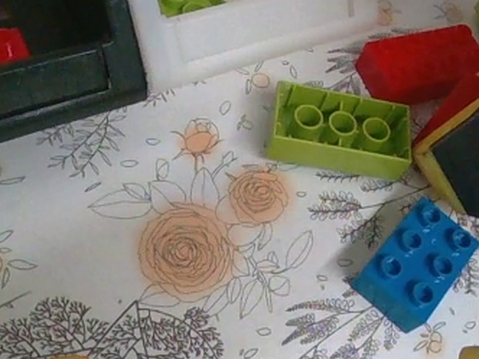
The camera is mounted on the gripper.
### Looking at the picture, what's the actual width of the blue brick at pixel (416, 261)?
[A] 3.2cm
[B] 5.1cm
[A] 3.2cm

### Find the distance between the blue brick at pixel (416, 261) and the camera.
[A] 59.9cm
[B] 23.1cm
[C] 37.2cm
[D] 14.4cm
[B] 23.1cm

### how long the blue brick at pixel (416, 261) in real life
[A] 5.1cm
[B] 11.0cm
[A] 5.1cm

